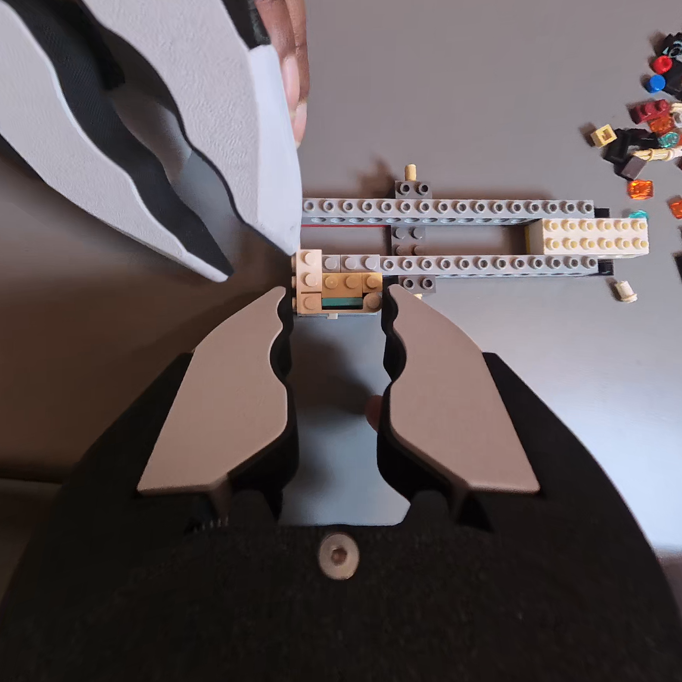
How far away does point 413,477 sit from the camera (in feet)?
0.239

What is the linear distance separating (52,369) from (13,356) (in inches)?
0.63

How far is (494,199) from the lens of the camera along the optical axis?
0.158 m

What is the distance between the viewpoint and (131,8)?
6.6 cm

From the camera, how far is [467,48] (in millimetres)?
156

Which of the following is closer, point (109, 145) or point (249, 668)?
point (249, 668)

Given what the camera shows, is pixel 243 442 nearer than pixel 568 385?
Yes

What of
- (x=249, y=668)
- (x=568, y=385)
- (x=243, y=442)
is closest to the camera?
(x=249, y=668)

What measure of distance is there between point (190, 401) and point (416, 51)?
18.3cm

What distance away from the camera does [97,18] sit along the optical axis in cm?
6.7

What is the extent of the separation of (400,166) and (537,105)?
0.248 feet

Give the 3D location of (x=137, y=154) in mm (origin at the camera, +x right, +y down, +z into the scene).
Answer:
(-59, -55, 96)

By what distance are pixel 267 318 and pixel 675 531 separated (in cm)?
20.8

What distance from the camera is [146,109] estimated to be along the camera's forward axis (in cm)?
14.4

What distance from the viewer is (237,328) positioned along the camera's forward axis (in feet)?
0.337

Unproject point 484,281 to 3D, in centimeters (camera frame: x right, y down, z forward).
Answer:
(6.6, -2.9, 15.9)

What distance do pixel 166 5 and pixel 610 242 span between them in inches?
7.01

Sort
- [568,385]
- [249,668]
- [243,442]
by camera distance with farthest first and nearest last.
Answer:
[568,385], [243,442], [249,668]

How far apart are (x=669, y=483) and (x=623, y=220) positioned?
0.403ft

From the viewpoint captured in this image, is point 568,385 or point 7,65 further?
point 568,385

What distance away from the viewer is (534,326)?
6.34 inches

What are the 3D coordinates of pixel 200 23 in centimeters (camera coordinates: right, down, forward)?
(-2.9, -6.7, 6.7)

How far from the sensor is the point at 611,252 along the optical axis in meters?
0.151
